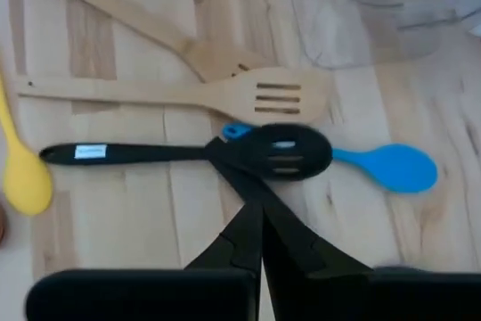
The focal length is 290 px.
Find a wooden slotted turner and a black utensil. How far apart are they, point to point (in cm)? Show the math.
Wooden slotted turner: pixel (272, 94), depth ≈ 27.5 cm
Black utensil: pixel (283, 152), depth ≈ 25.1 cm
Offset in the image plane ≈ 5.5 cm
Depth offset = 27.5 - 25.1 = 2.4 cm
Distance = √(offset in the image plane² + depth offset²) = √(5.5² + 2.4²) = 6.0 cm
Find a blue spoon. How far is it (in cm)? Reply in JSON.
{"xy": [398, 165], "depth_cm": 26.6}
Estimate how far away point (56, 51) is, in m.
0.29
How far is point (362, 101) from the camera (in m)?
0.29
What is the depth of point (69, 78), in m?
0.29
